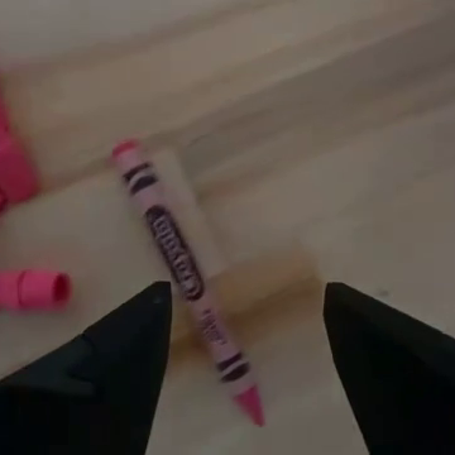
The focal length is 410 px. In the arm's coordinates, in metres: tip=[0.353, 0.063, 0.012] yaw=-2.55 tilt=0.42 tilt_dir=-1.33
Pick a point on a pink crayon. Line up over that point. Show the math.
Pink crayon: pixel (183, 258)
Where the gripper would land: (238, 295)
Offset right in the image ≈ -0.017 m
Offset up in the image ≈ 0.013 m
Image right, in the arm's axes = (cos(yaw), sin(yaw)) = (cos(-2.55), sin(-2.55)) = (-0.830, -0.558)
Image up, in the arm's axes = (-sin(yaw), cos(yaw)) = (0.558, -0.830)
Move = offset right · image right + offset up · image up = -0.017 · (-0.830, -0.558) + 0.013 · (0.558, -0.830) = (0.021, -0.001) m
New position = tip + move = (0.353, 0.063) + (0.021, -0.001) = (0.374, 0.062) m
Distance to move = √(0.021² + (-0.001)²) = 0.021 m
Lined up already (within 0.02 m)? 0.021 ≥ 0.02, so no
